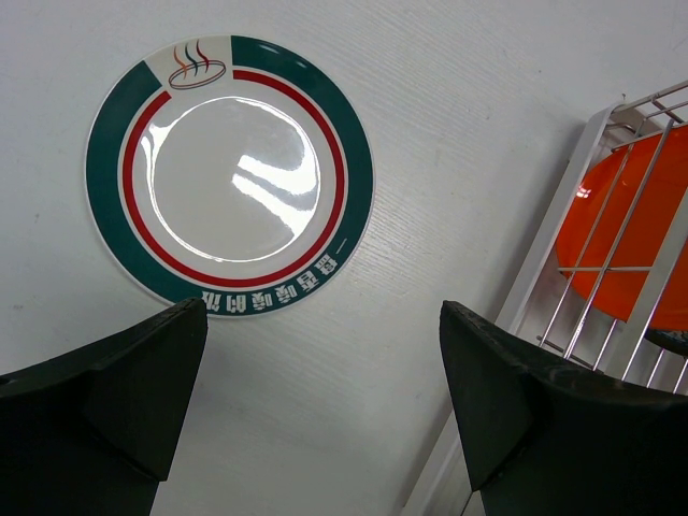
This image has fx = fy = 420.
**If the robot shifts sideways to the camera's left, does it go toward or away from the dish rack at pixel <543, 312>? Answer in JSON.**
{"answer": "away from"}

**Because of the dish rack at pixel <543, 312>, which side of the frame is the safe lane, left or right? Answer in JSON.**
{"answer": "left"}

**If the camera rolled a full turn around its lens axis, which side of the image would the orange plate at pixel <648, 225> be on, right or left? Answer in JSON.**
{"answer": "right"}

